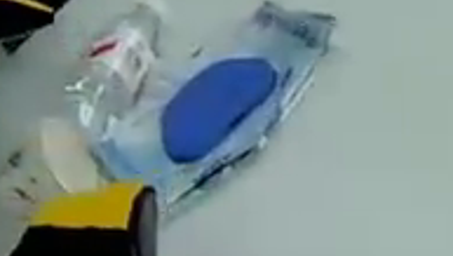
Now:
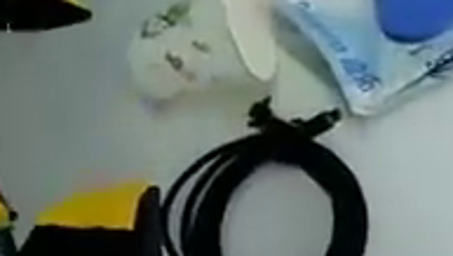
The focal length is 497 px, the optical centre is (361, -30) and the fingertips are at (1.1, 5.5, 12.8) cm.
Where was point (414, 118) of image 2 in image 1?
[191, 223]
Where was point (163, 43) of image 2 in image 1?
[12, 179]
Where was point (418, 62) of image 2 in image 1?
[188, 178]
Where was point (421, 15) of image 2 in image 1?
[194, 139]
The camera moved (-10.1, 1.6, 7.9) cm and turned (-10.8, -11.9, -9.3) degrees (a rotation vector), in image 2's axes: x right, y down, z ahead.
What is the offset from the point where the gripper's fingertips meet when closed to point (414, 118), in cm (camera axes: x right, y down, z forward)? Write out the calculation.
Same point in image 1: (191, 223)
Lens distortion: too large to triangulate
Estimated depth ≈ 25.6 cm
Right of the camera ≈ 2.8 cm
Down from the camera ≈ 7.9 cm
Offset = (right, down, depth) − fingertips = (2.8, 7.9, 25.6) − (1.1, 5.5, 12.8) = (1.7, 2.4, 12.8) cm
Between the fingers? no
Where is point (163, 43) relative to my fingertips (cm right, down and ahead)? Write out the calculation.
Same point in image 1: (12, 179)
Lens distortion: too large to triangulate
Estimated depth ≈ 27.9 cm
Right of the camera ≈ -11.9 cm
Down from the camera ≈ 4.4 cm
Offset = (right, down, depth) − fingertips = (-11.9, 4.4, 27.9) − (1.1, 5.5, 12.8) = (-13.0, -1.1, 15.1) cm
Between the fingers? no
